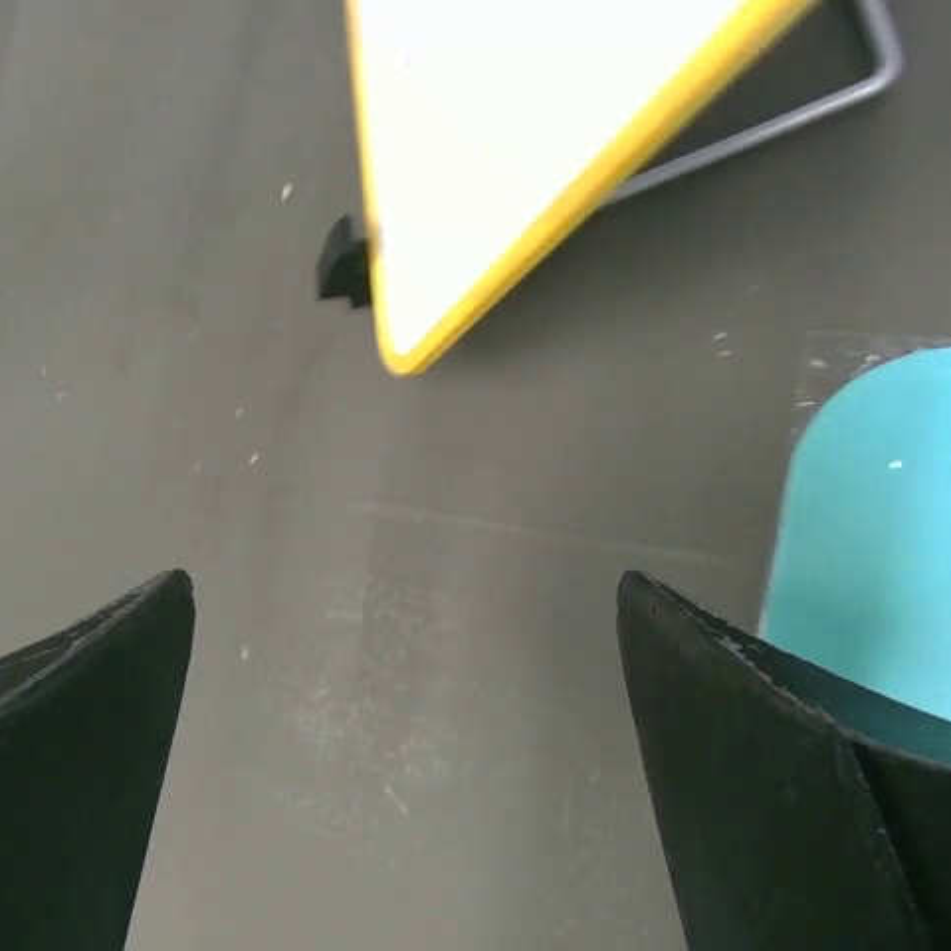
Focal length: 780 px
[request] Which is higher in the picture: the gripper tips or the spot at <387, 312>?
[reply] the spot at <387, 312>
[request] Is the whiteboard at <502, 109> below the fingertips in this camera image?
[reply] no
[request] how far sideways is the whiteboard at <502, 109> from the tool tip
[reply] 21 mm to the right
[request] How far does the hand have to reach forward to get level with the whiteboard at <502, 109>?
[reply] approximately 95 mm
